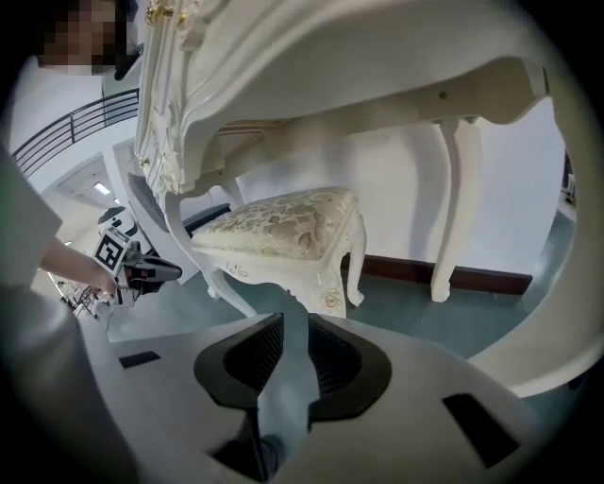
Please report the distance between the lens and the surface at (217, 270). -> 34.6 cm
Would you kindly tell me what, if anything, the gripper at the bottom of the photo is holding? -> The gripper doesn't appear to be holding anything.
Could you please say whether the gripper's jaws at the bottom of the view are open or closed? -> Open
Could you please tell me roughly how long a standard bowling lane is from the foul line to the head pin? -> About 18 metres (60 feet)
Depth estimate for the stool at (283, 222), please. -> 18.2 cm
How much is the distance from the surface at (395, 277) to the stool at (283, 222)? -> 55.6 cm
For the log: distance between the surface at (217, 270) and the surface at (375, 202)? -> 52.2 cm
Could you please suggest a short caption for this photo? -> Ornate cream furniture seen from a gripper
